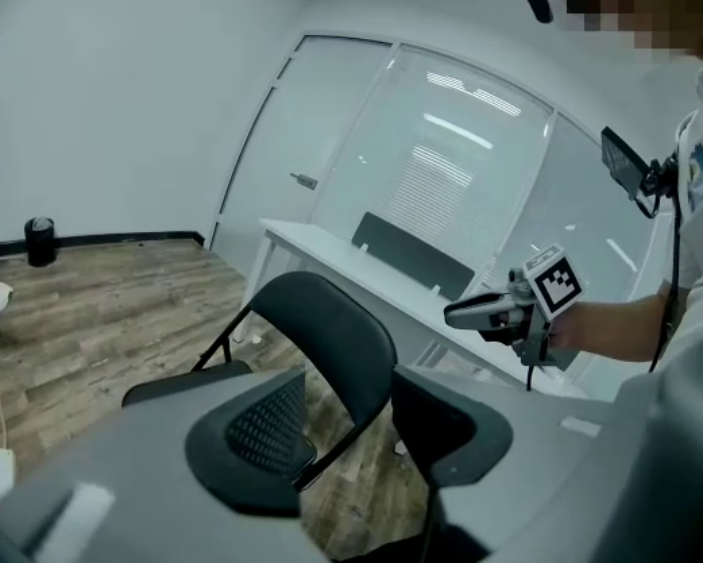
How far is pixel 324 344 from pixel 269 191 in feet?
4.96

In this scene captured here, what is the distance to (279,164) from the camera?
1446 mm

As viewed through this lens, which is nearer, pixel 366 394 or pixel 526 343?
pixel 526 343

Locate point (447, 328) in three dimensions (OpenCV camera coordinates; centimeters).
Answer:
(38.2, 19.1, 76.7)

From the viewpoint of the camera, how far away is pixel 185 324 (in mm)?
996

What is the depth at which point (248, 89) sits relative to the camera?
128.0 cm

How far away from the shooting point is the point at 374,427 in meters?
1.05

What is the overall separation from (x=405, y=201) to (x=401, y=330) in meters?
0.87

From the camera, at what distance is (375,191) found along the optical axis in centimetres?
126.4

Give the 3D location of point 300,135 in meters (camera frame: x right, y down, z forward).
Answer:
(-0.401, -1.146, 1.354)

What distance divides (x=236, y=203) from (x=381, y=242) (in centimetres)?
137.4

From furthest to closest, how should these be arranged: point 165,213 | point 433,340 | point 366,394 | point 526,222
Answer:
point 165,213 → point 526,222 → point 433,340 → point 366,394

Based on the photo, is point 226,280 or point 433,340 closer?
point 433,340

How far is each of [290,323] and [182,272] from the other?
1.46 meters

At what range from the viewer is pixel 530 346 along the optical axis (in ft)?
0.75

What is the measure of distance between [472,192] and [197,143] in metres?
2.15

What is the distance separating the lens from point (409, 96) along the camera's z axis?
107.4cm

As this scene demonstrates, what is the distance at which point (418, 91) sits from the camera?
1.05 metres

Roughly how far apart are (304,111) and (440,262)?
5.132ft

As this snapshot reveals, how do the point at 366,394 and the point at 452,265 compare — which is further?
the point at 452,265

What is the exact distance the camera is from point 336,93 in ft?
3.97

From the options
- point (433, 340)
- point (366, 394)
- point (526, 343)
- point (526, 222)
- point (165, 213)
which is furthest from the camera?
point (165, 213)

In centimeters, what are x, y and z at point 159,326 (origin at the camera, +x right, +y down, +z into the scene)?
(-106.6, 26.5, 87.4)
